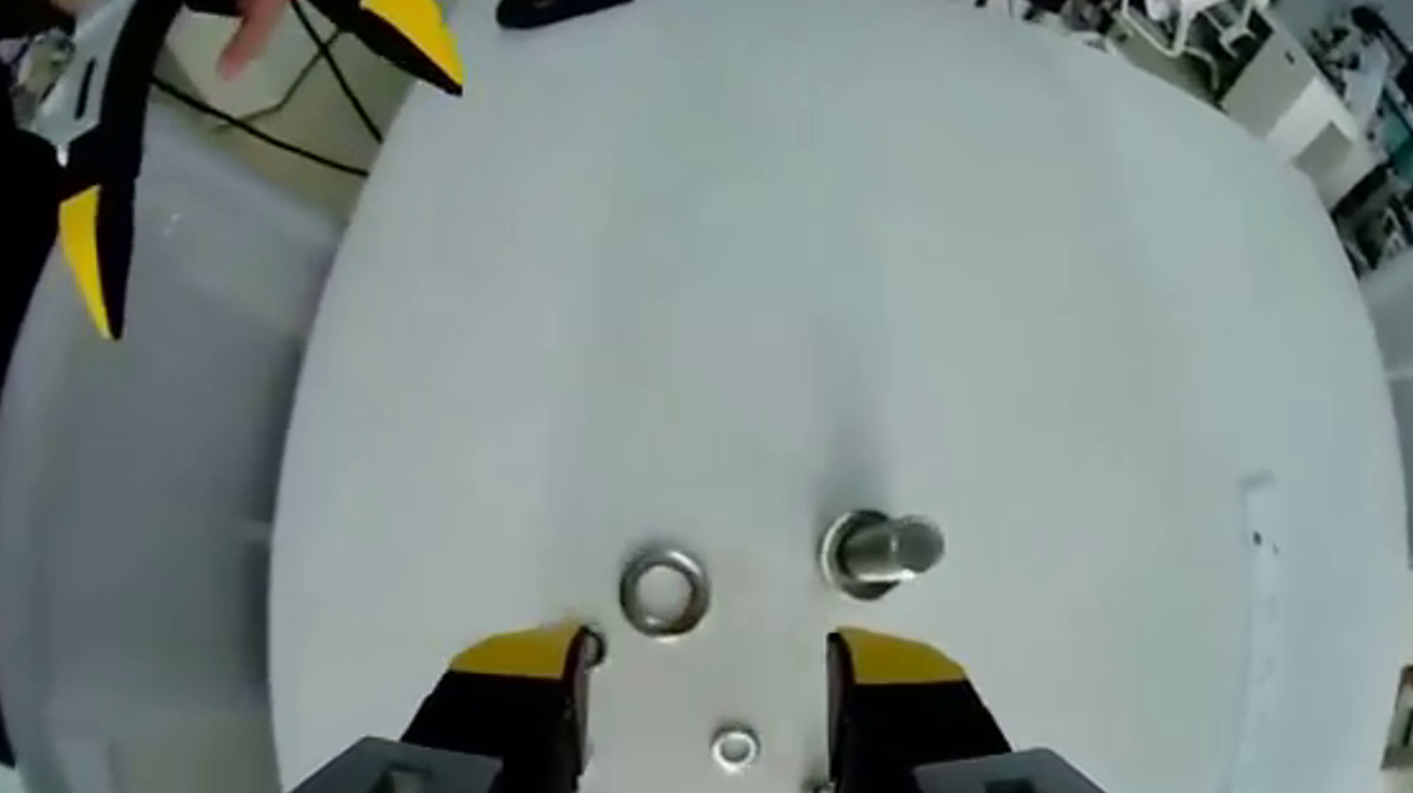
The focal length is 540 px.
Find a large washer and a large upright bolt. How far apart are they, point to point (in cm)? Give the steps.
Large washer: pixel (662, 588), depth ~ 20.3 cm
Large upright bolt: pixel (875, 550), depth ~ 15.6 cm
Offset across the image ~ 7.3 cm
Depth offset = 20.3 - 15.6 = 4.7 cm
Distance = sqrt(offset across the image**2 + depth offset**2) = sqrt(7.3**2 + 4.7**2) = 8.7 cm
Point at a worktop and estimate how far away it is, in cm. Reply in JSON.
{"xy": [870, 161], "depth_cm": 27.3}
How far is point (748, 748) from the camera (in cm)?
18.0
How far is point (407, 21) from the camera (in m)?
0.116
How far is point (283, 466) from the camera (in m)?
0.222
